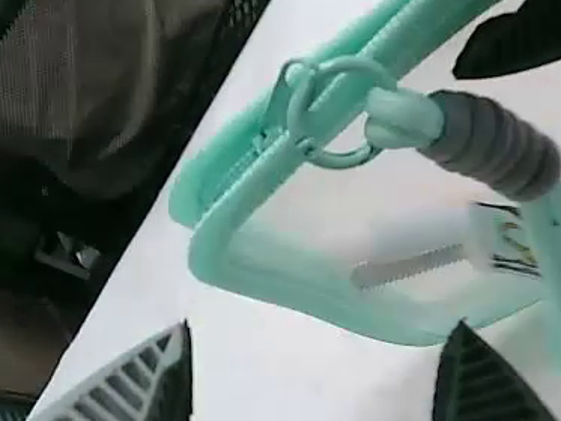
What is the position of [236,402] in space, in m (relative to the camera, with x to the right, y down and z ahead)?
(-0.028, 0.125, 0.442)

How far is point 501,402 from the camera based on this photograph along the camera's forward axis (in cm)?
10.4

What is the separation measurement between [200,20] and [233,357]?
0.56m

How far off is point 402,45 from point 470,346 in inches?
2.51

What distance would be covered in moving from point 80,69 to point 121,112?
7.8 cm

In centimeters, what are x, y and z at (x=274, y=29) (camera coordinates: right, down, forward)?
(-0.5, -15.6, 58.5)

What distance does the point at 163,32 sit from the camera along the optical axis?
85.3cm

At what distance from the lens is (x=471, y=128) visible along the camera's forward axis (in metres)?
0.15

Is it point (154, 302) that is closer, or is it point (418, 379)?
point (418, 379)

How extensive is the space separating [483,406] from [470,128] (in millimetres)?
64

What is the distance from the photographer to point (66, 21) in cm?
76.4

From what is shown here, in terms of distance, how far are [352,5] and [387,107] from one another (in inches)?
15.95

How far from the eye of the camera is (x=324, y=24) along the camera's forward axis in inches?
21.09

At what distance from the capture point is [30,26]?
0.74 meters

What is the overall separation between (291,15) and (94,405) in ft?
1.67

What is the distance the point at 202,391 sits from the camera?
0.47 metres

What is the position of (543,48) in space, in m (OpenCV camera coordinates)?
(0.053, -0.033, 0.141)

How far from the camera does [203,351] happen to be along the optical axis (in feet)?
1.59

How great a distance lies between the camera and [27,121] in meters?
0.79
